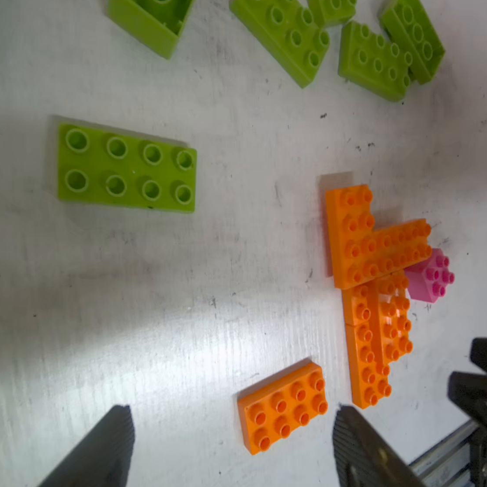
[request] whats the distance to the orange brick @ (280, 408) from the gripper fingers
(in cm)
[reply] 10
[request] If I want the jaws centered on the lime brick @ (114, 169) vertically in the wrist view, how far up or down do I go? (in cm) Positive means down.
[reply] -6
[request] Exercise: find the lateral displacement from the fingertips to the lime brick @ (114, 169). (in cm) Count left as positive.
[reply] 5
[request] How close are the fingertips to the pink square brick @ (429, 275), distance-wise? (in cm)
[reply] 21
[request] Tell me how much farther the gripper must advance to line up with the lime brick @ (114, 169). (in cm)
[reply] 8
